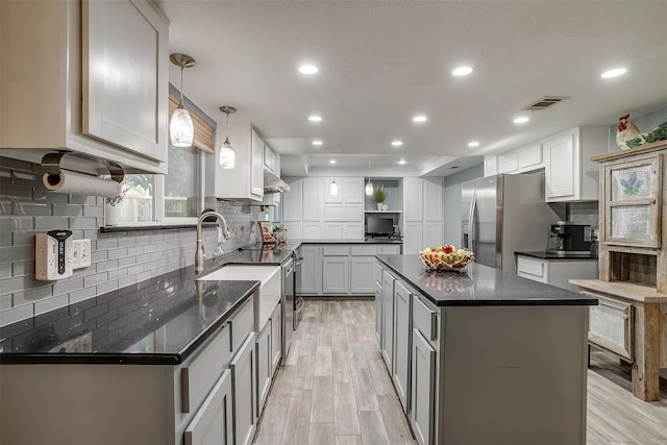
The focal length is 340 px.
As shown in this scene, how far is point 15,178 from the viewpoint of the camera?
1118 millimetres

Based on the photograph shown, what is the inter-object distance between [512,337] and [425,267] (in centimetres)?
94

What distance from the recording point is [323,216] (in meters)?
7.52

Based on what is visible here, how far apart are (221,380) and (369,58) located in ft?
5.92

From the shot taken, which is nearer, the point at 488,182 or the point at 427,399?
the point at 427,399

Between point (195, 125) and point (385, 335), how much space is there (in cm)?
234

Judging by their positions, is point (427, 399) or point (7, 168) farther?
point (427, 399)

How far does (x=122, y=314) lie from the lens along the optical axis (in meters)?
1.24

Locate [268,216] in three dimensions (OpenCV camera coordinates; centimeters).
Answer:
(-118, -11, 609)

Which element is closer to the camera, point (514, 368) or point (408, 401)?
point (514, 368)

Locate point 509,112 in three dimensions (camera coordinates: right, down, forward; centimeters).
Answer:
(153, -96, 294)

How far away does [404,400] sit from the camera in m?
2.09

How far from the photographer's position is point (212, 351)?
1.15 m

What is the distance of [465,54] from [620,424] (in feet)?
7.96

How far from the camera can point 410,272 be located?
225cm

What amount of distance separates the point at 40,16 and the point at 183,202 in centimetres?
183

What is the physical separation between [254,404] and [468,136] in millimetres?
3413

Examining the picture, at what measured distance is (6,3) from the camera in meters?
0.93

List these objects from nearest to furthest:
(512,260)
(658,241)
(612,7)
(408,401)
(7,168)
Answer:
1. (7,168)
2. (612,7)
3. (408,401)
4. (658,241)
5. (512,260)

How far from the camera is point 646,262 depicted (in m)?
2.74

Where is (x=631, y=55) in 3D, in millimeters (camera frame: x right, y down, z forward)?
(1694, -949, 1918)

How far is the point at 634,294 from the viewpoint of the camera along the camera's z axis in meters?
2.41

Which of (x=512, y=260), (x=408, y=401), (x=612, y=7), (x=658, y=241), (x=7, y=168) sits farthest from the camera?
(x=512, y=260)
